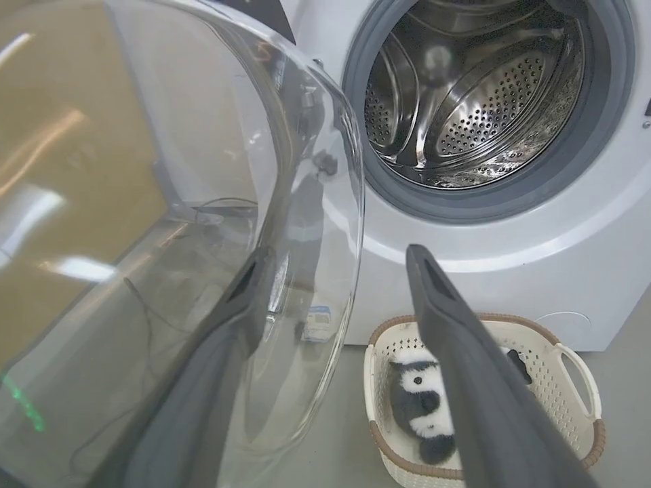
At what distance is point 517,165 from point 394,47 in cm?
38.7

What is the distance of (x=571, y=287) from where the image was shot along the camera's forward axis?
1.646 feet

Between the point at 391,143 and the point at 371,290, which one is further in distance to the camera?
the point at 391,143

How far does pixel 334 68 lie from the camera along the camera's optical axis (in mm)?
385

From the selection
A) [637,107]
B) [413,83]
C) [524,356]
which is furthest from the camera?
[413,83]

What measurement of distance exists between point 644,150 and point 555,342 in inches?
11.68

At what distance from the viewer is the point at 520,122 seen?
0.679 meters

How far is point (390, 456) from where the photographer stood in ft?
1.282

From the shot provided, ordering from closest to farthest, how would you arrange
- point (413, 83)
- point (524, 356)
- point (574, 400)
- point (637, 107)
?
point (637, 107)
point (574, 400)
point (524, 356)
point (413, 83)

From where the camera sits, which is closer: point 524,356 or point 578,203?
point 578,203

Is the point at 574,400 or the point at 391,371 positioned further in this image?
the point at 391,371

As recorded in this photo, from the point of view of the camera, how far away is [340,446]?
559 millimetres

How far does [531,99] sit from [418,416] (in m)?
0.669

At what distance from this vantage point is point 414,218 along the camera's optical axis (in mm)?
492

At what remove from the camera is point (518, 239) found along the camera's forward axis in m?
0.483

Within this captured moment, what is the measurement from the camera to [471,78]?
2.248 feet

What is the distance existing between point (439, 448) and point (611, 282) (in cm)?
37.4

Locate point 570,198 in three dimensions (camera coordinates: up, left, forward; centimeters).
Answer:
(6.4, -34.1, 43.3)

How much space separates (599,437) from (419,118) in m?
0.668

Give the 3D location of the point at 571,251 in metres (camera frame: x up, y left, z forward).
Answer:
(-0.012, -0.365, 0.462)

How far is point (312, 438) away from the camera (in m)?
0.574

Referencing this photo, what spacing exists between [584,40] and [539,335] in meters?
0.418

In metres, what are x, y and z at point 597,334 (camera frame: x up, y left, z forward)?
(-0.165, -0.492, 0.560)
